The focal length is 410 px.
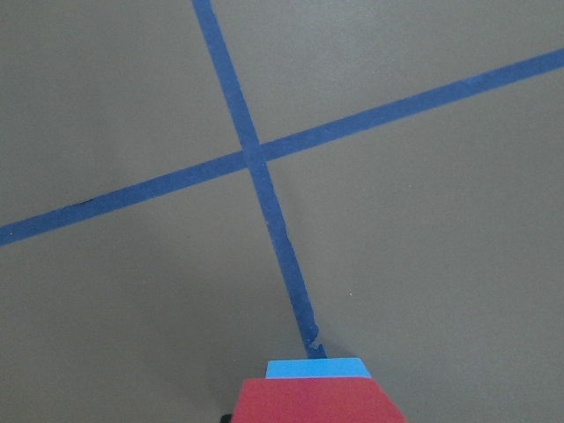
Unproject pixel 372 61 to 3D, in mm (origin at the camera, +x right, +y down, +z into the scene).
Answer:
(50, -84, 225)

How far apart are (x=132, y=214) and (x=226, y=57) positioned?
0.329ft

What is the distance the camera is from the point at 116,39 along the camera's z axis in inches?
8.96

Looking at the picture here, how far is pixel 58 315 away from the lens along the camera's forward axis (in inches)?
8.61

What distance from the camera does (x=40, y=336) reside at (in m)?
0.218

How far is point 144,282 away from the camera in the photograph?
0.219 meters

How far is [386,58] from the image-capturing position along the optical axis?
22.5cm

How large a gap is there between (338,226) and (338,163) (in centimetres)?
3.4

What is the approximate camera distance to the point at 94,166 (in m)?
0.223

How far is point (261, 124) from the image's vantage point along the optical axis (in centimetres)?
22.4

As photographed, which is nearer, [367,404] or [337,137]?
[367,404]

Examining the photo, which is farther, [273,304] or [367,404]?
[273,304]

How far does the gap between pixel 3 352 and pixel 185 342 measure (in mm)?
98

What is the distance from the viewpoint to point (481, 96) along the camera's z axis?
0.223 meters

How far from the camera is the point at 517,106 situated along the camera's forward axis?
0.730 feet

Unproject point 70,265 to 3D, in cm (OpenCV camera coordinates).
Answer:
(-11.4, 2.8, 22.0)

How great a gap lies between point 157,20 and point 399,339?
219 mm

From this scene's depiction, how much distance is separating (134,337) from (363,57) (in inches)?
7.71

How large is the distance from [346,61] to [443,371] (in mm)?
174

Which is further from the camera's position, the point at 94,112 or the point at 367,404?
the point at 94,112

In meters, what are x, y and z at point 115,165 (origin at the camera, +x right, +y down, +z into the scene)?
(-0.091, -0.026, 0.223)
